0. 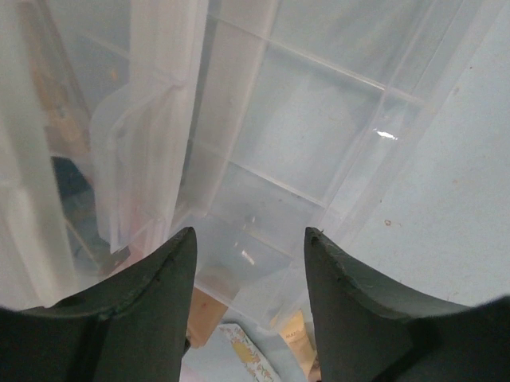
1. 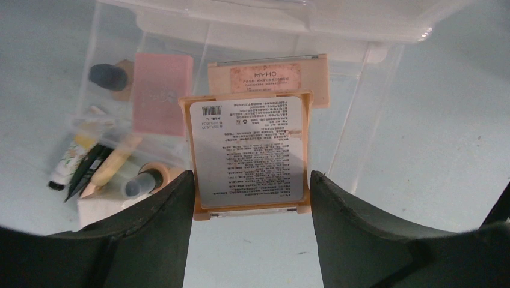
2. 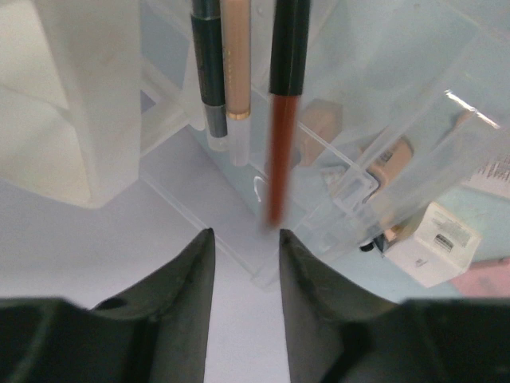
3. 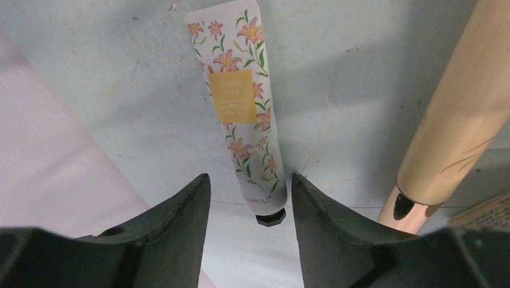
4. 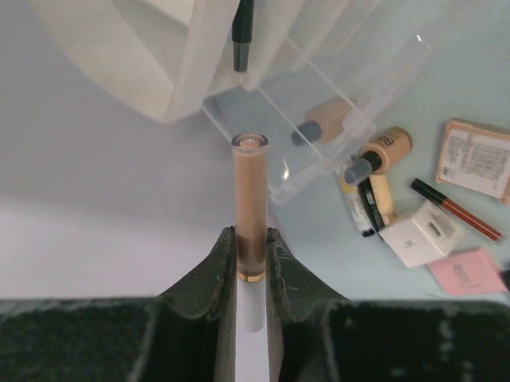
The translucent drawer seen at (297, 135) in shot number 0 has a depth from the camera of 20.3 centimetres.
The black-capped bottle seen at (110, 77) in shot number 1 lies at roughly 23.5 centimetres from the camera.
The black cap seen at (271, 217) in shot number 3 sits 15.0 centimetres from the camera.
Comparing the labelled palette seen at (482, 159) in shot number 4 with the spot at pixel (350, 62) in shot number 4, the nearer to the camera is the labelled palette seen at (482, 159) in shot number 4.
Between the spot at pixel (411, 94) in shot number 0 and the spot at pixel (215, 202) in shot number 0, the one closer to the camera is the spot at pixel (411, 94) in shot number 0.
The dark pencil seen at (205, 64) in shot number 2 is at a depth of 16.7 centimetres.
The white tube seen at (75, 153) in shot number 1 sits 31.5 centimetres from the camera.
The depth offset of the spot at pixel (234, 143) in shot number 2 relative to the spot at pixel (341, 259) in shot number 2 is -29.8 centimetres.
